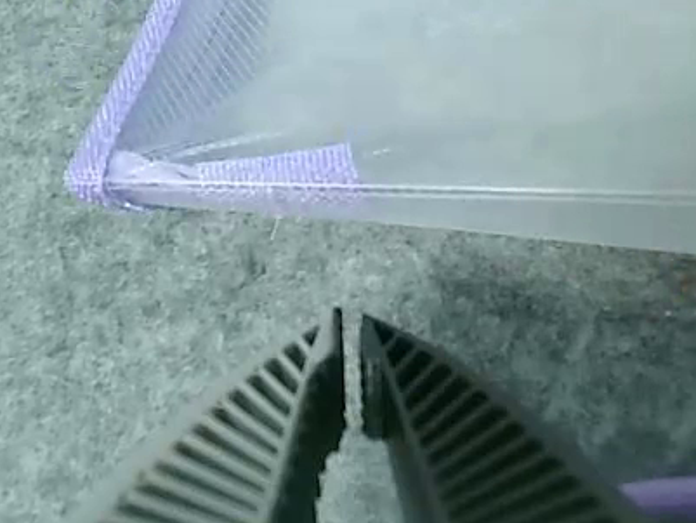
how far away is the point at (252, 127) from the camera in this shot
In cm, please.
19.2 centimeters
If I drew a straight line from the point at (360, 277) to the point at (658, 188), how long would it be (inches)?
2.7 inches
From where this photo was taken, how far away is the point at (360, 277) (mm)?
175 millimeters
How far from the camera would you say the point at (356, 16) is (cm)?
19.5 centimeters
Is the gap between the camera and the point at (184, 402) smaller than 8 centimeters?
no
